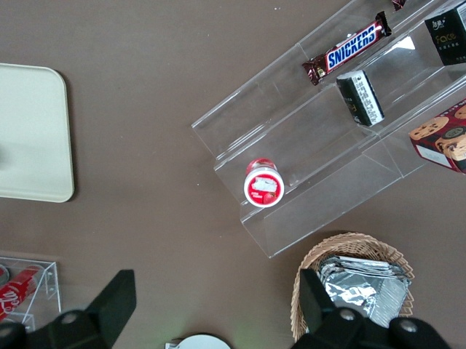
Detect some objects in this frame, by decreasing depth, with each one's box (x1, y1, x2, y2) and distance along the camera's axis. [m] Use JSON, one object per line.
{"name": "clear acrylic display tray", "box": [0, 257, 61, 332], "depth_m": 0.665}
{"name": "red soda can", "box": [0, 265, 9, 286], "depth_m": 0.626}
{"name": "red soda can", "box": [0, 265, 44, 321], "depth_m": 0.572}
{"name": "white rectangular tray", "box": [0, 63, 74, 202], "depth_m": 0.565}
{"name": "wicker basket", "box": [291, 233, 414, 341], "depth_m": 0.562}
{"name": "silver foil package", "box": [319, 256, 411, 328], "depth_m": 0.554}
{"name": "clear plastic bin", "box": [192, 0, 442, 160], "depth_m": 0.506}
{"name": "clear plastic bin", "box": [214, 22, 466, 202], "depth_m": 0.480}
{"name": "Snickers candy bar", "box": [302, 12, 392, 85], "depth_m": 0.455}
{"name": "white red-lidded jar", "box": [244, 158, 285, 207], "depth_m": 0.382}
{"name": "small black box", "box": [336, 71, 384, 127], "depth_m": 0.367}
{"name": "small black box", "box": [424, 1, 466, 65], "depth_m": 0.358}
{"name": "red cookie box", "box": [409, 98, 466, 173], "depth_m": 0.317}

